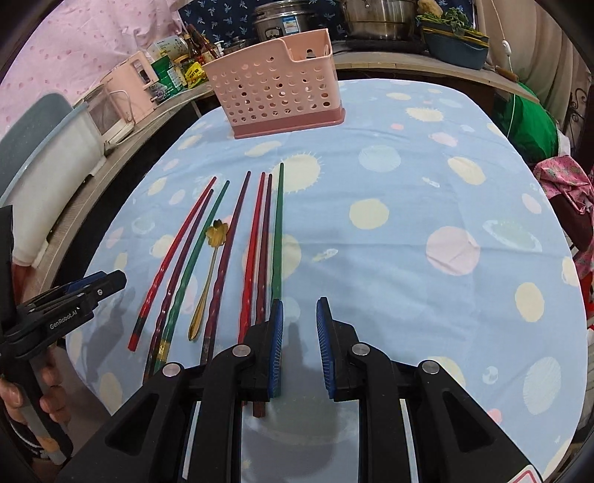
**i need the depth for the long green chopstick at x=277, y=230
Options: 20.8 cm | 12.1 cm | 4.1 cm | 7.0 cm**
20.8 cm

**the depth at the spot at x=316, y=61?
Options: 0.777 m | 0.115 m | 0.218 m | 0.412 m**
0.218 m

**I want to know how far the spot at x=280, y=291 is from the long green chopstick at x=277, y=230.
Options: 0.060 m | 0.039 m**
0.060 m

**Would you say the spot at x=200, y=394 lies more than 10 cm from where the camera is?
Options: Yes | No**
No

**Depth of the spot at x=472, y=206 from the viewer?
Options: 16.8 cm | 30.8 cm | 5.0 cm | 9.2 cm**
16.8 cm

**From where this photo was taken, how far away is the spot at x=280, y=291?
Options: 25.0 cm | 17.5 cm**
17.5 cm

